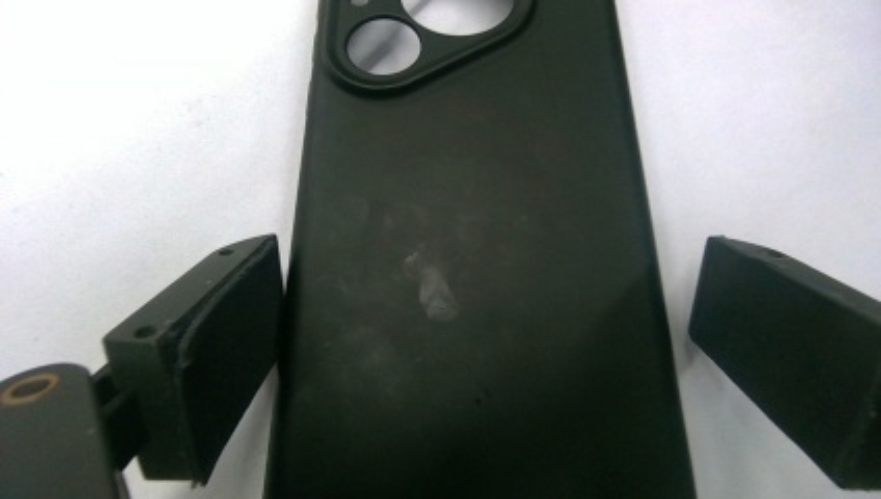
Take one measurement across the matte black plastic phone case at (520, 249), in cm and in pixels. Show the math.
Real size ≈ 7.4 cm
Edges: (294, 249), (653, 249)
Apparent size = 653 - 294 = 359 px
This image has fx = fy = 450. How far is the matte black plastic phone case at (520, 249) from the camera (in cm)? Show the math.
Depth = focal length × real size / apparent size = 450 × 7.4 / 359 = 9.3 cm
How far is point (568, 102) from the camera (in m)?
0.105
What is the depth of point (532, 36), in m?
0.111
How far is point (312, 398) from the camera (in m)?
0.082
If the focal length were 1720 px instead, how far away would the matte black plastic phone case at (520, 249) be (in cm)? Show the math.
Depth = focal length × real size / apparent size = 1720 × 7.4 / 359 = 35.5 cm
